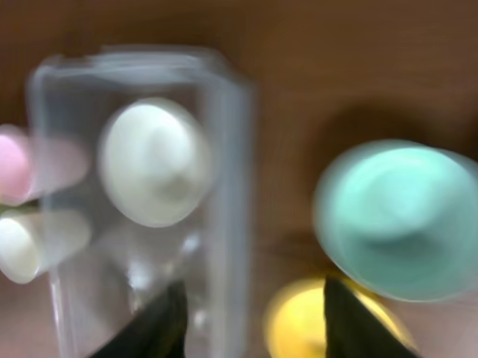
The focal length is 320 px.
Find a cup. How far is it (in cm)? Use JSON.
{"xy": [30, 249], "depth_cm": 38.7}
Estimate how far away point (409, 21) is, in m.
0.265
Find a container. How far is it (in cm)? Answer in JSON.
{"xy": [136, 257], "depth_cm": 41.1}
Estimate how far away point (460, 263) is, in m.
0.265
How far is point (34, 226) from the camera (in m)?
0.367
